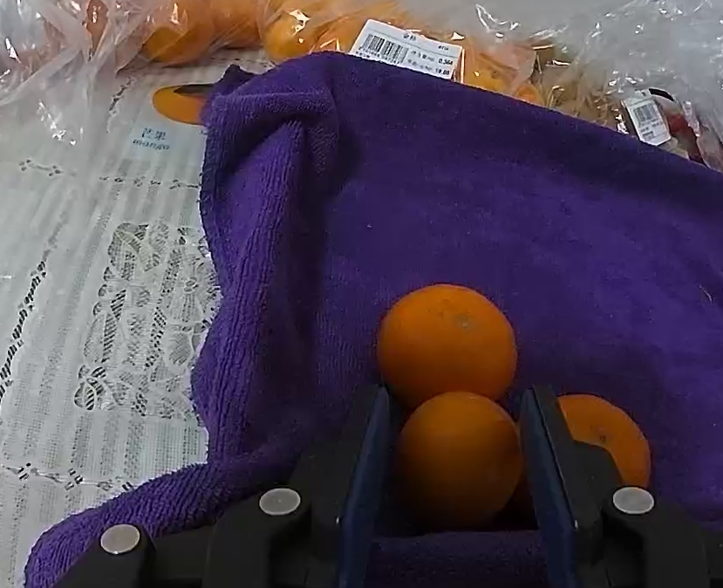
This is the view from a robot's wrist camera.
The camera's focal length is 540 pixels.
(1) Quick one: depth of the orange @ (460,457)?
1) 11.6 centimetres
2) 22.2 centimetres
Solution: 1) 11.6 centimetres
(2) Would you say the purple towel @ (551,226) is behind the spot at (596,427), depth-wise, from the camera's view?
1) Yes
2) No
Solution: 1) Yes
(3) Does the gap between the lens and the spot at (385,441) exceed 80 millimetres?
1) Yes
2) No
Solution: 1) Yes
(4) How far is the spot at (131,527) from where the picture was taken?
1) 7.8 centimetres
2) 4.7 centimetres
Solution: 1) 7.8 centimetres
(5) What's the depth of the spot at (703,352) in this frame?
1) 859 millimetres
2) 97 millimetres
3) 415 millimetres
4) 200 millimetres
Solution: 4) 200 millimetres
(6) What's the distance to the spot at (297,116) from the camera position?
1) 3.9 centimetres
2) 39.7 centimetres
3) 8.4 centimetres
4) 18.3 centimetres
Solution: 4) 18.3 centimetres
